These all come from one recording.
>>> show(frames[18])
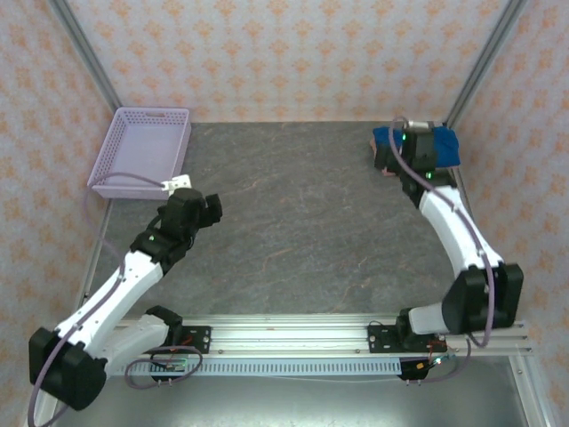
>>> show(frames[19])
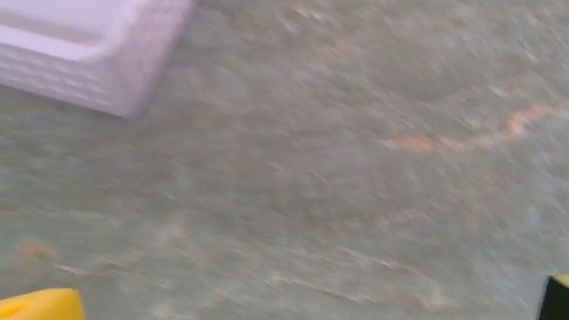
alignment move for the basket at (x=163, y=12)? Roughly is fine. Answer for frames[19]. Jog 94 mm to the left and 2 mm up.
